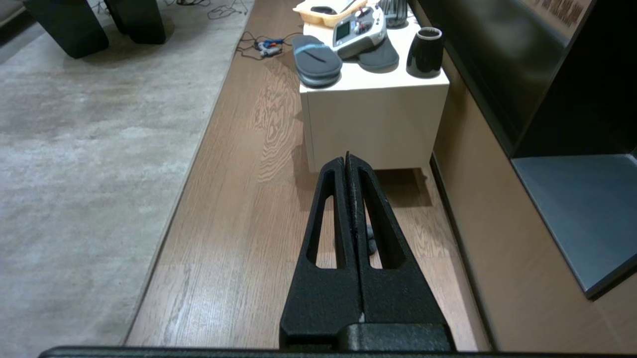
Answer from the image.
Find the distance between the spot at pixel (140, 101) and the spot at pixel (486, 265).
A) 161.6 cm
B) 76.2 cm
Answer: A
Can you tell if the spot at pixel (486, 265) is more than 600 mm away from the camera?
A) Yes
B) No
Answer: A
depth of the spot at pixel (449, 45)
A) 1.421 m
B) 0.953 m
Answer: B
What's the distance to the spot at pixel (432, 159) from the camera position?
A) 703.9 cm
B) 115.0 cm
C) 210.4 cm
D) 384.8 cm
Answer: B
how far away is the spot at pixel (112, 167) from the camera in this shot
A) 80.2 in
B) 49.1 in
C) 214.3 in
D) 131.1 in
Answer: B
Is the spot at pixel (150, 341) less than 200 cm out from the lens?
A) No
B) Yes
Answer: B
